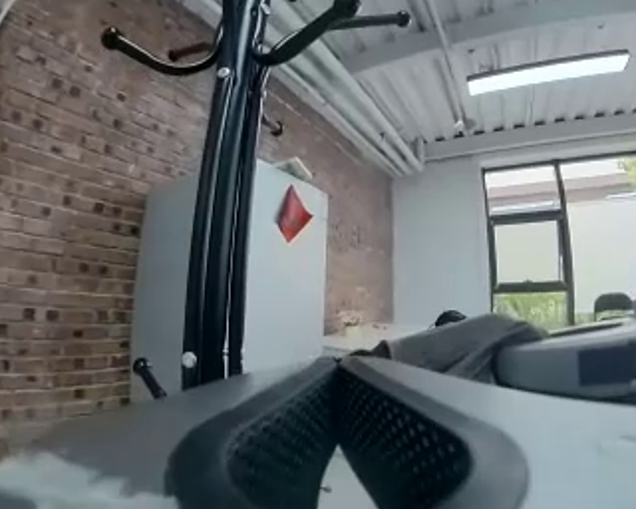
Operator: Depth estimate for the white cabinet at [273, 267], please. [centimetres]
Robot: approx. 91.5 cm
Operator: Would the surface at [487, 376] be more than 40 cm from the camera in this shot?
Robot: no
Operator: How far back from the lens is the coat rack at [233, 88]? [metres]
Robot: approx. 0.231 m
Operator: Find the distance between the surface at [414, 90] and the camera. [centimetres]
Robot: approx. 233.7 cm
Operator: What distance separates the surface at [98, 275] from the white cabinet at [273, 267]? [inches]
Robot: approx. 26.9 in
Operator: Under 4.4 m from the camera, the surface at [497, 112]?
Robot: yes
